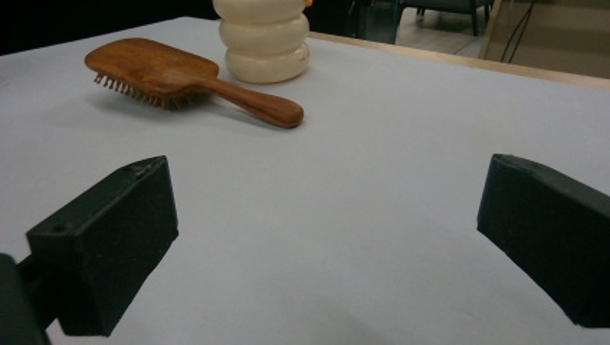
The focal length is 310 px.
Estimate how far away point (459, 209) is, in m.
0.191
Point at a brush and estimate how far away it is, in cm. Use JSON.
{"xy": [144, 68], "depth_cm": 30.4}
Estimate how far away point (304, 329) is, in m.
0.139
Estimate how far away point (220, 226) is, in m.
0.192
